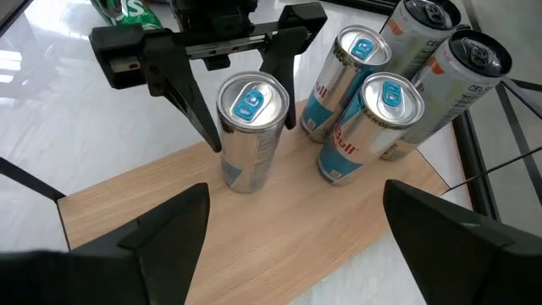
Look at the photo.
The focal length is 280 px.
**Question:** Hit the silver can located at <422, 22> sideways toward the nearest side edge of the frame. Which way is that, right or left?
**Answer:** right

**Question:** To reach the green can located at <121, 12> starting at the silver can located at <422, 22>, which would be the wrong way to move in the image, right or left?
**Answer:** right

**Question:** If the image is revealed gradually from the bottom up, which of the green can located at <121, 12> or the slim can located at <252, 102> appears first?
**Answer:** the slim can

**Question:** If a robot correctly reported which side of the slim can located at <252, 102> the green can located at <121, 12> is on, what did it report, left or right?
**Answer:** left

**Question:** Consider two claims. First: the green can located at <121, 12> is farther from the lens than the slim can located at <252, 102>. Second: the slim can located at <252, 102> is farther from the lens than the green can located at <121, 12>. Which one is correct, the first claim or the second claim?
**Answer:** the first claim

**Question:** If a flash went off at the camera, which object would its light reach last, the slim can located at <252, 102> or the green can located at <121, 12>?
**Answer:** the green can

